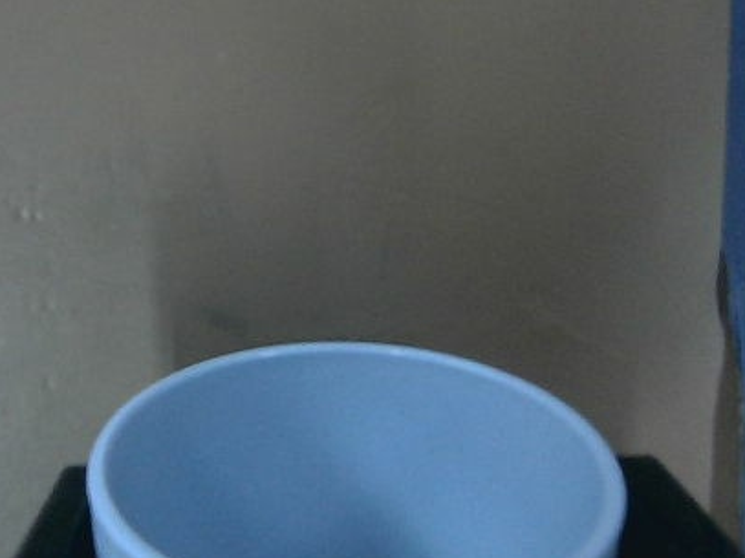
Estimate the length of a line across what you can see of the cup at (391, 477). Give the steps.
Real size ≈ 8.6 cm
Endpoints: (88, 477), (621, 477)
Size in the image = 621 - 88 = 533 px
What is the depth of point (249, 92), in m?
0.163
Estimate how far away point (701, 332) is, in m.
0.177
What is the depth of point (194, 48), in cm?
16.1
